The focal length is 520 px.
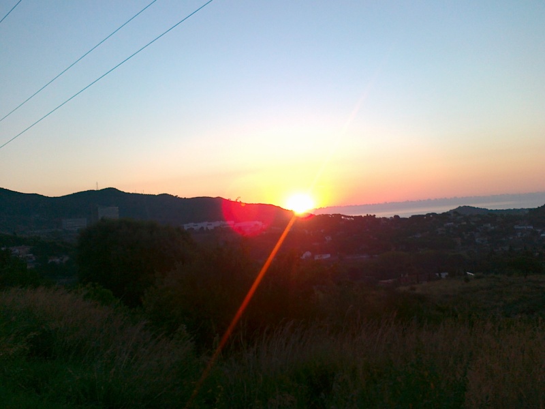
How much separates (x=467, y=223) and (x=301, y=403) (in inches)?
1778

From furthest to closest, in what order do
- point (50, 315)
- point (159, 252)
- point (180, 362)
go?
point (159, 252)
point (50, 315)
point (180, 362)

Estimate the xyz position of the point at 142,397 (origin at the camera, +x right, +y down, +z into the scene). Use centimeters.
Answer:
(-153, 227, 619)

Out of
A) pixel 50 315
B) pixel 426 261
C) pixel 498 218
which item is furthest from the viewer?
pixel 498 218

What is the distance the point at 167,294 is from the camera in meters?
13.7

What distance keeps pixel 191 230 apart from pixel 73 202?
1298 cm

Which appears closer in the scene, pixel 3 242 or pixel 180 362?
pixel 180 362

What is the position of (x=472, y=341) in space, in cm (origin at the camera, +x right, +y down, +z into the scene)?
(280, 192, 734)

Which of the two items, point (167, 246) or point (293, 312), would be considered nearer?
point (293, 312)

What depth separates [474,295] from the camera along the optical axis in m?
23.0

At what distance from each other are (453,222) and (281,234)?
784 inches

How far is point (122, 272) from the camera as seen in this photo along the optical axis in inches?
1068

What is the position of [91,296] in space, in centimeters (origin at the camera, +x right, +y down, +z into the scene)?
(-544, 276, 1577)

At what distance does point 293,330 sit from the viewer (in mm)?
12273

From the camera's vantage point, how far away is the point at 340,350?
7453 millimetres

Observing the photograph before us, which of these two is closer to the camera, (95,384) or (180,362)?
(95,384)

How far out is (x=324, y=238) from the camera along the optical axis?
4588cm

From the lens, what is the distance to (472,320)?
1125cm

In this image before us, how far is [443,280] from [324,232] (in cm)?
1955

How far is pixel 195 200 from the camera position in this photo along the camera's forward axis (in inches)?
1978

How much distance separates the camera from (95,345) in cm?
820

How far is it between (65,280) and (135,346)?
24.4 metres

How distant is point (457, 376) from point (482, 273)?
27002mm
